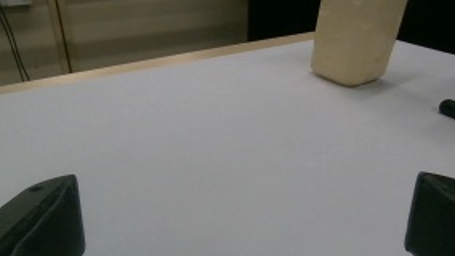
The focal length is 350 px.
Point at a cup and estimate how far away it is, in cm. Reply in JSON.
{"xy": [361, 8], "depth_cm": 39.5}
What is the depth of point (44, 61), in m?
1.406
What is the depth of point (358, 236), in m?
0.230
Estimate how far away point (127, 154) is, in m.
0.306
